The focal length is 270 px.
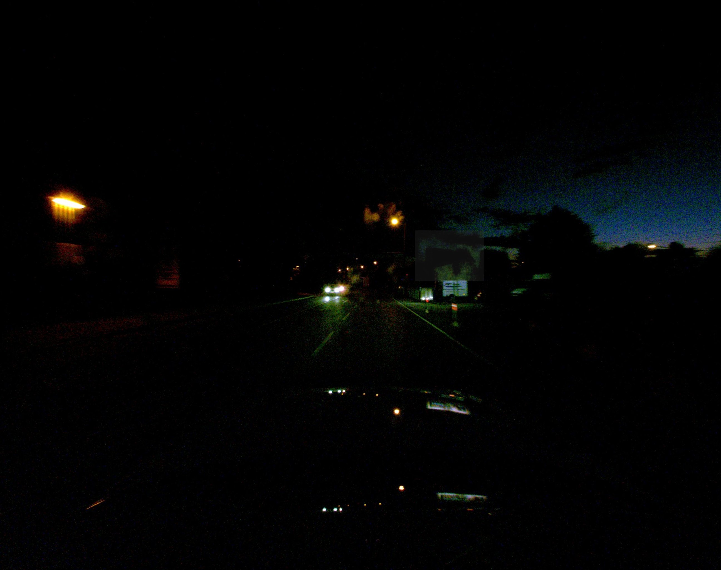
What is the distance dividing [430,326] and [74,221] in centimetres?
3698

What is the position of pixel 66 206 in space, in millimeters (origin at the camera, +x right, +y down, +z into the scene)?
(-10280, -2608, 9257)

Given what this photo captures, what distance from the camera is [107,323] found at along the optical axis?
9382 mm

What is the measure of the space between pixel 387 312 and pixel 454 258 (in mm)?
10537

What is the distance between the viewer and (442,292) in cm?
2268

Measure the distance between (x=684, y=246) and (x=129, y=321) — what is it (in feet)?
172

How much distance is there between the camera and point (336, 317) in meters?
12.7

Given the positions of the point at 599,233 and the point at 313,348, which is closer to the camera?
the point at 313,348

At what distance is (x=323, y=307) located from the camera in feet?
62.6

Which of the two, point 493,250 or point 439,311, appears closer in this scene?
point 439,311

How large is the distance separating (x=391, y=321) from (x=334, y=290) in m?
30.1

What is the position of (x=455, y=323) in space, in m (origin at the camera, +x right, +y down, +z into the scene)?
(3.43, 1.51, 10.28)

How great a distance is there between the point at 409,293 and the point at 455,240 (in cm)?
1202

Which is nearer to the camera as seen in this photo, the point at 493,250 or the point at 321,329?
the point at 321,329

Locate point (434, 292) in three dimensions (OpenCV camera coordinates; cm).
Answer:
(636, 83, 2491)

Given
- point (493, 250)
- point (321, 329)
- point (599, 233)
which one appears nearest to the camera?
point (321, 329)

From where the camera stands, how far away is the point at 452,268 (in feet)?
74.3

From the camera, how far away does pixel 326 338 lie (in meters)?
7.75

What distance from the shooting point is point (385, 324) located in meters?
10.4

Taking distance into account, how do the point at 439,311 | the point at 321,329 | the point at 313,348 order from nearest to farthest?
1. the point at 313,348
2. the point at 321,329
3. the point at 439,311

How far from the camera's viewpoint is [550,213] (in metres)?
24.3

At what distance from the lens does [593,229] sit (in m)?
23.9

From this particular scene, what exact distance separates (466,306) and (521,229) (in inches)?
474
